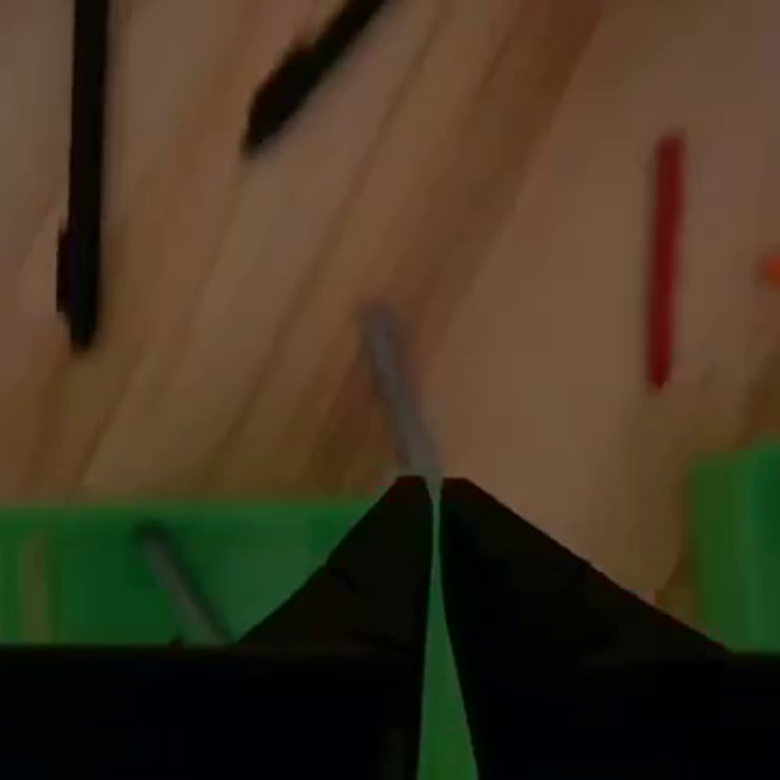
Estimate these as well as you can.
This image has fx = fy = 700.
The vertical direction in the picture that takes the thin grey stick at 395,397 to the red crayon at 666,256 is up.
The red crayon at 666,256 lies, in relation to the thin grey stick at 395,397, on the right side of it in the image.
